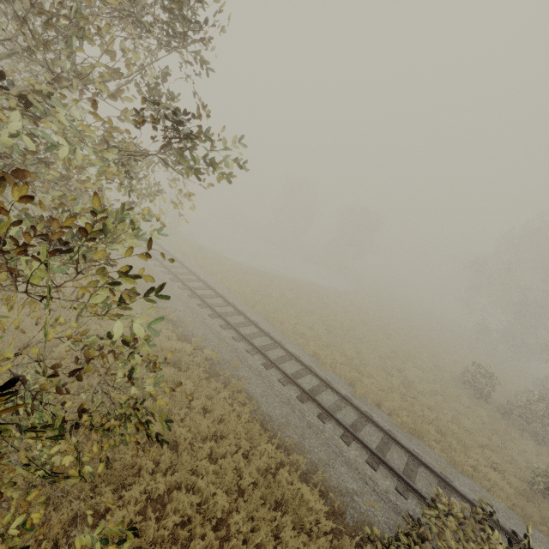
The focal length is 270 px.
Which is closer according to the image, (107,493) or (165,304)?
(107,493)

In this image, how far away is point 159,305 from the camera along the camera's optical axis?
1336 centimetres

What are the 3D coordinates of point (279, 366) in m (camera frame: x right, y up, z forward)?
(0.20, -3.87, 11.51)

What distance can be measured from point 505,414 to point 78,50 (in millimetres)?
24281

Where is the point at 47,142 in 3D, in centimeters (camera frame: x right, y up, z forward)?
(-240, 139, 290)

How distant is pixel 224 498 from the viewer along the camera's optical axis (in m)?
6.22

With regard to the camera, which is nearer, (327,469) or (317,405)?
(327,469)

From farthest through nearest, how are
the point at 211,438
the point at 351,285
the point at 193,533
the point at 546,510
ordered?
the point at 351,285, the point at 546,510, the point at 211,438, the point at 193,533

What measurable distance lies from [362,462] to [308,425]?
6.37 ft

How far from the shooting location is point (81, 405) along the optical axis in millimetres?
3014

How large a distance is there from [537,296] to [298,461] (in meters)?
30.4

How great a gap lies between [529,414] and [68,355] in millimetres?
22963

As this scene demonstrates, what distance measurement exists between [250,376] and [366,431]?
15.7 ft

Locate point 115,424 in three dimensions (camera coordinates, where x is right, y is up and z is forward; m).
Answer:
(-1.67, -1.57, 2.88)

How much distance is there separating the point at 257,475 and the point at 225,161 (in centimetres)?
809

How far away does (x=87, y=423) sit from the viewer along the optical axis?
9.76 feet

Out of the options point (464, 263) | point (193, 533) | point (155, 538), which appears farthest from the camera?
point (464, 263)

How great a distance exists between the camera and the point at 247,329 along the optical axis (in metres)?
13.9

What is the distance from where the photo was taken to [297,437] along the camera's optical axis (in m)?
8.89

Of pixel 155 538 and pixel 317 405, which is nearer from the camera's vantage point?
pixel 155 538

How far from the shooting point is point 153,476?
6477 mm
